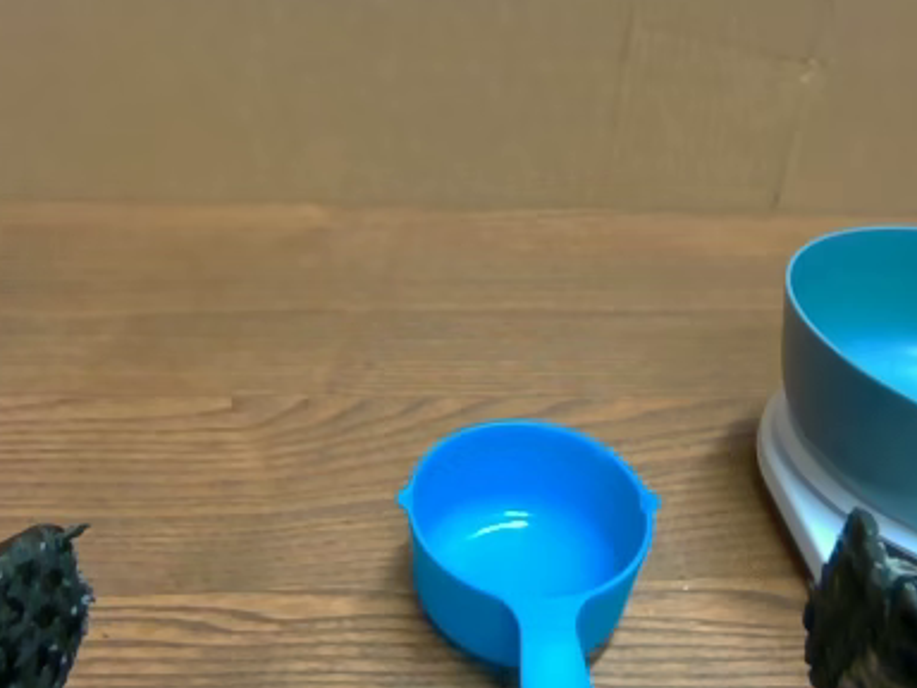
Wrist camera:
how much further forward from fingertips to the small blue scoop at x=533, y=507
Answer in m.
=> 0.178 m
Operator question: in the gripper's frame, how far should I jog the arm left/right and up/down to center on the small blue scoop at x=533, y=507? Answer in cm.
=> 2.9 cm right / 14.7 cm down
